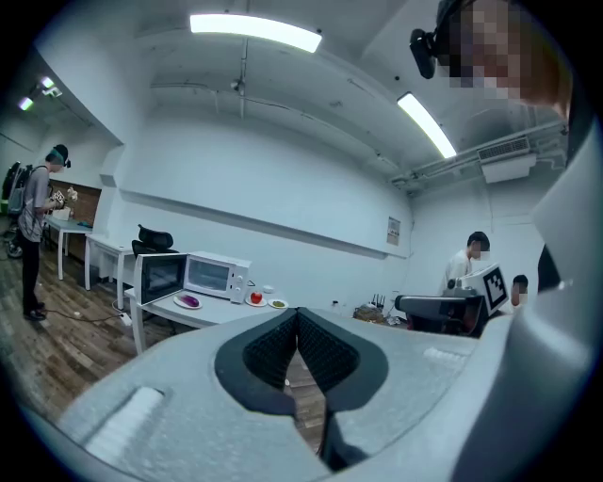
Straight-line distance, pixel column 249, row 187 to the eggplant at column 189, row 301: 5.3 feet.
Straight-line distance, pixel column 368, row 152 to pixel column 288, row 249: 7.5 feet.
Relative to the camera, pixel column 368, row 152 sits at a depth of 7.3 feet.
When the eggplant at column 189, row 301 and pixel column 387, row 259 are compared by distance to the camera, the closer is the eggplant at column 189, row 301.
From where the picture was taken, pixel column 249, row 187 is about 6.1 feet away.
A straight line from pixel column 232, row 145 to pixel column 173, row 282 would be 6.6 feet long.
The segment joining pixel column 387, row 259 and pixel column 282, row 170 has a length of 8.9 feet.
